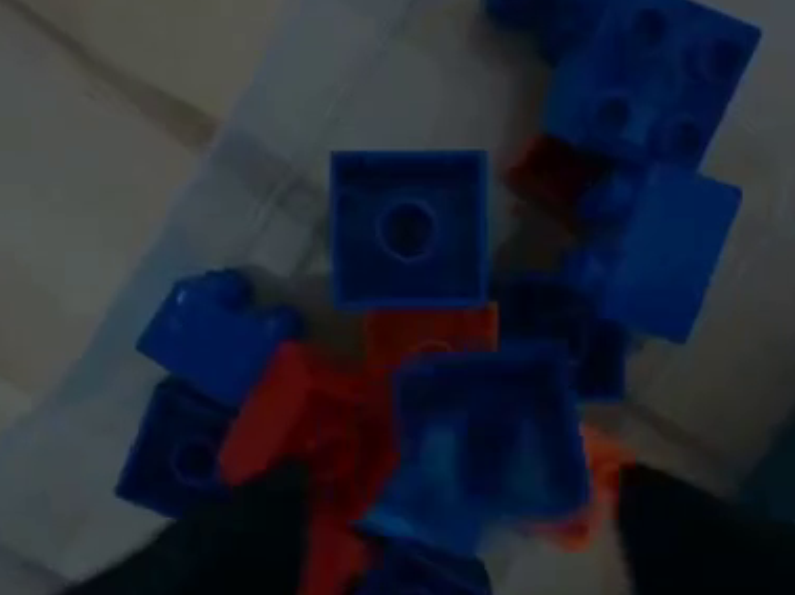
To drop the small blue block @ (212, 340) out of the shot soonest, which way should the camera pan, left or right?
right

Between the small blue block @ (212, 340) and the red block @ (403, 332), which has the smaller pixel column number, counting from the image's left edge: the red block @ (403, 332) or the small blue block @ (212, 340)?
the small blue block

